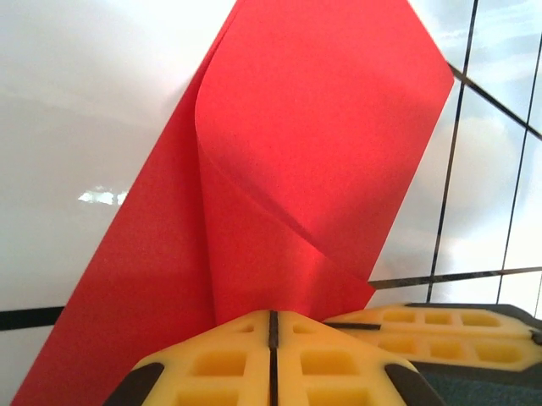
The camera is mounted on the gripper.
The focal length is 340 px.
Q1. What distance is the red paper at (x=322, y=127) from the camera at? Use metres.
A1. Roughly 0.108m from the viewpoint.

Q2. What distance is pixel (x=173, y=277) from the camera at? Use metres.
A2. Roughly 0.081m from the viewpoint.

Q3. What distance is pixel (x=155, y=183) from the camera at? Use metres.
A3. Roughly 0.077m from the viewpoint.

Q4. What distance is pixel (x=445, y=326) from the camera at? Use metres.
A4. Roughly 0.102m from the viewpoint.

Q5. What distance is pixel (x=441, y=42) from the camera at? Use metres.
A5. Roughly 0.147m from the viewpoint.

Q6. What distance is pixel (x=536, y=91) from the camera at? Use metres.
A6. Roughly 0.227m from the viewpoint.

